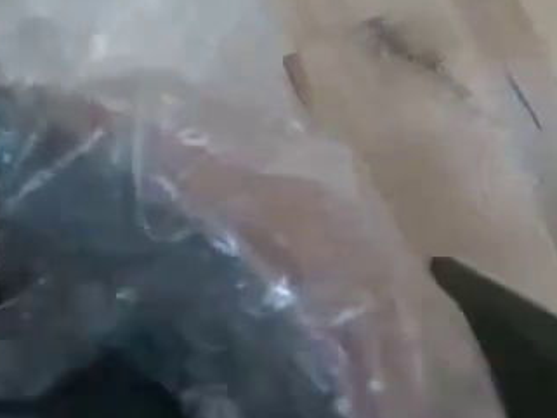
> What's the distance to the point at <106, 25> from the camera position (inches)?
Close to 4.2 inches.
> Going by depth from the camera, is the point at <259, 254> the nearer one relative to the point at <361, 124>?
yes
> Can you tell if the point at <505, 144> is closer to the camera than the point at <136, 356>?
no
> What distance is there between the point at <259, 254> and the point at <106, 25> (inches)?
~2.2 inches
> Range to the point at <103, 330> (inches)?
Roughly 3.6 inches from the viewpoint.
